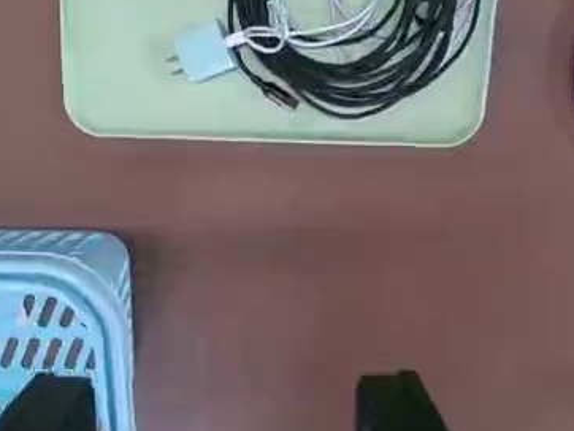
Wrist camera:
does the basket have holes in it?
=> Yes, slotted ones.
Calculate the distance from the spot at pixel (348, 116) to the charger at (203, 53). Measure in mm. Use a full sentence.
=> Going straight from the spot at pixel (348, 116) to the charger at (203, 53) covers 140 mm.
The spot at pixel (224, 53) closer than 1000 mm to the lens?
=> Yep.
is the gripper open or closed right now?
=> The gripper is open, with a wide gap between its two dark fingers.
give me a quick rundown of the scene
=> A pale green tray with cables and a plug-in adapter sits at the top of a reddish-brown surface. A light blue plastic basket with slotted holes is at the lower left. Two dark gripper fingers show along the bottom edge, and the middle of the surface is clear.
